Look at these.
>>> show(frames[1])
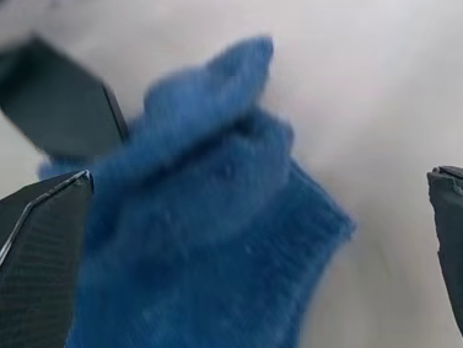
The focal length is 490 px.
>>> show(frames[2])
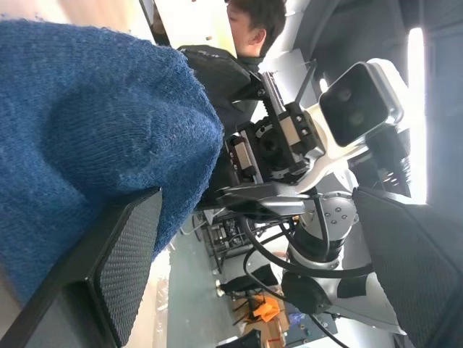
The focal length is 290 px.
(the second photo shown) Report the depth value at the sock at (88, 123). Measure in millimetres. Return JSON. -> {"result_mm": 80}
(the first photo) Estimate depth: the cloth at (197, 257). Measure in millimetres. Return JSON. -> {"result_mm": 143}
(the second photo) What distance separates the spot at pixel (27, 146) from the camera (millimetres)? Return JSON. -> {"result_mm": 71}
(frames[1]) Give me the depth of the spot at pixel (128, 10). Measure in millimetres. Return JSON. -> {"result_mm": 220}
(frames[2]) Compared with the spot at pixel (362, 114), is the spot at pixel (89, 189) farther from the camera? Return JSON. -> {"result": false}
